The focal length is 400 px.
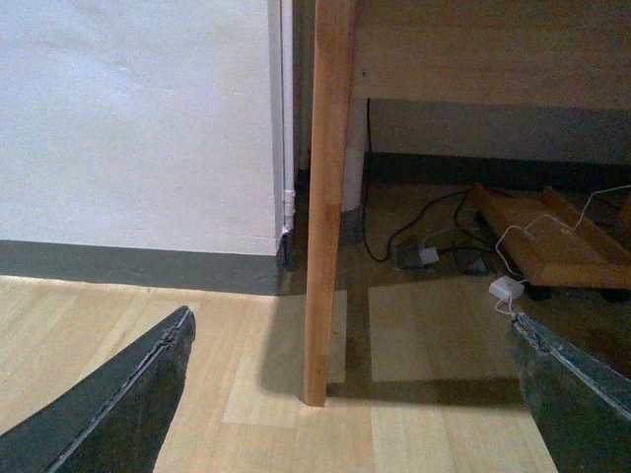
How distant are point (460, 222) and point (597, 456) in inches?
50.23

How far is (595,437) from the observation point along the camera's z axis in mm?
74

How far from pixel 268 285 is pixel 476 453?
516mm

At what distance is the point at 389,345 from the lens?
2.650 ft

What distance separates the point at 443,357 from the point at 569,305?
0.42m

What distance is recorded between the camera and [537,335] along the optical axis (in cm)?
9.0

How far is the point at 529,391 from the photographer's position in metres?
0.09

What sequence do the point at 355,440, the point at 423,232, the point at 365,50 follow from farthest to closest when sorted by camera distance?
the point at 423,232
the point at 355,440
the point at 365,50

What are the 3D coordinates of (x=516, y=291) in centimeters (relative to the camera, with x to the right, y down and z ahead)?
(49.1, 12.0, 95.6)

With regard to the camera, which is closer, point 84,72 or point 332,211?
point 332,211

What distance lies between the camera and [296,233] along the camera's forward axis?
1.07 meters

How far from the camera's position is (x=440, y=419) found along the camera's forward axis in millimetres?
662

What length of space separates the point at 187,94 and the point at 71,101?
212 millimetres

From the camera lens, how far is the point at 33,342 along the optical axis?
788 mm

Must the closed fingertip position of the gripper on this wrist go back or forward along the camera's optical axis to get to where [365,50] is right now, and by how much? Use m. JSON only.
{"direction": "forward", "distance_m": 0.304}

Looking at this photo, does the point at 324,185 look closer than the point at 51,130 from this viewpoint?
Yes

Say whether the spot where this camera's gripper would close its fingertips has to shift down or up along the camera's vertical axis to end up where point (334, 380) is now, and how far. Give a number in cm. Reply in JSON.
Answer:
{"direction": "down", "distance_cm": 23.5}

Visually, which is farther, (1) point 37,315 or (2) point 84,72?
(1) point 37,315

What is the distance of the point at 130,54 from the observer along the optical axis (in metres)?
0.65

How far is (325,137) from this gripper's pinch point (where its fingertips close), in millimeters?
348

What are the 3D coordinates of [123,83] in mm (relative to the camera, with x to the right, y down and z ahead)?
(-330, -274, 673)

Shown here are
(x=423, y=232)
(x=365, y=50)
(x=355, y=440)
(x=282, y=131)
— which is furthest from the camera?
(x=423, y=232)

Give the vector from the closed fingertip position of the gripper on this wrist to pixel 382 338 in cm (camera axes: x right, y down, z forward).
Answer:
(13.1, 18.1, 72.3)

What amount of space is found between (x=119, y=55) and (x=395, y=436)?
2.540 ft

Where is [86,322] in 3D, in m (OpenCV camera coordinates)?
(-0.492, 0.174, 0.840)

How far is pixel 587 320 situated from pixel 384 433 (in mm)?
618

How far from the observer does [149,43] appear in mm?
639
